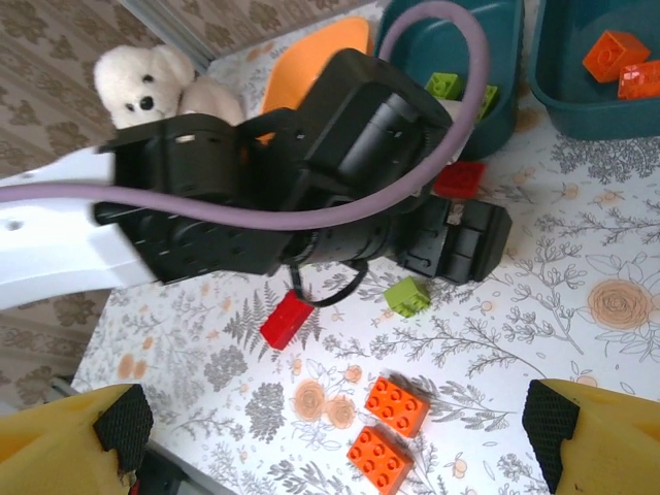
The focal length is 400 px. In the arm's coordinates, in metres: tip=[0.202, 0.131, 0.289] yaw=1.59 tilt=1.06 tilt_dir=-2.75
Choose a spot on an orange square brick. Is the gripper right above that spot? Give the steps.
Orange square brick: at (617, 51)
Where the gripper would land: (540, 444)
Gap right in the picture: about 0.147 m
Gap up in the picture: about 0.305 m
Picture right, in the arm's axes = (cos(yaw), sin(yaw)) = (cos(1.59), sin(1.59)) = (-0.019, 1.000)
Picture up, in the arm's axes = (-sin(yaw), cos(yaw)) = (-1.000, -0.019)
Move = gap right * picture right + gap up * picture up = 0.147 * (-0.019, 1.000) + 0.305 * (-1.000, -0.019) = (-0.308, 0.141) m
Target = tip + move = (0.202, 0.131) + (-0.308, 0.141) = (-0.106, 0.272) m
Distance to move = sqrt((-0.308)^2 + 0.141^2) = 0.339 m
Lined up (within 0.02 m)? 0.339 >= 0.02, so no
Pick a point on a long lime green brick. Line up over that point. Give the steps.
Long lime green brick: at (406, 298)
Where the gripper would land: (540, 444)
Gap right in the picture: about -0.077 m
Gap up in the picture: about 0.123 m
Picture right, in the arm's axes = (cos(yaw), sin(yaw)) = (cos(1.59), sin(1.59)) = (-0.019, 1.000)
Picture up, in the arm's axes = (-sin(yaw), cos(yaw)) = (-1.000, -0.019)
Move = gap right * picture right + gap up * picture up = -0.077 * (-0.019, 1.000) + 0.123 * (-1.000, -0.019) = (-0.122, -0.079) m
Target = tip + move = (0.202, 0.131) + (-0.122, -0.079) = (0.080, 0.052) m
Distance to move = sqrt((-0.122)^2 + (-0.079)^2) = 0.145 m
Already lined up (within 0.02 m)? 0.145 >= 0.02, so no
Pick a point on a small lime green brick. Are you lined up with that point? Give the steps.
Small lime green brick: at (446, 87)
Where the gripper would land: (540, 444)
Gap right in the picture: about -0.001 m
Gap up in the picture: about 0.358 m
Picture right, in the arm's axes = (cos(yaw), sin(yaw)) = (cos(1.59), sin(1.59)) = (-0.019, 1.000)
Picture up, in the arm's axes = (-sin(yaw), cos(yaw)) = (-1.000, -0.019)
Move = gap right * picture right + gap up * picture up = -0.001 * (-0.019, 1.000) + 0.358 * (-1.000, -0.019) = (-0.358, -0.008) m
Target = tip + move = (0.202, 0.131) + (-0.358, -0.008) = (-0.156, 0.123) m
Distance to move = sqrt((-0.358)^2 + (-0.008)^2) = 0.358 m
Lined up (within 0.02 m)? 0.358 >= 0.02, so no
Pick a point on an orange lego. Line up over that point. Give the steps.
Orange lego: at (386, 466)
Where the gripper would land: (540, 444)
Gap right in the picture: about -0.116 m
Gap up in the picture: about -0.011 m
Picture right, in the arm's axes = (cos(yaw), sin(yaw)) = (cos(1.59), sin(1.59)) = (-0.019, 1.000)
Picture up, in the arm's axes = (-sin(yaw), cos(yaw)) = (-1.000, -0.019)
Move = gap right * picture right + gap up * picture up = -0.116 * (-0.019, 1.000) + (-0.011) * (-1.000, -0.019) = (0.013, -0.116) m
Target = tip + move = (0.202, 0.131) + (0.013, -0.116) = (0.215, 0.015) m
Distance to move = sqrt(0.013^2 + (-0.116)^2) = 0.117 m
Already lined up (within 0.02 m)? 0.117 >= 0.02, so no
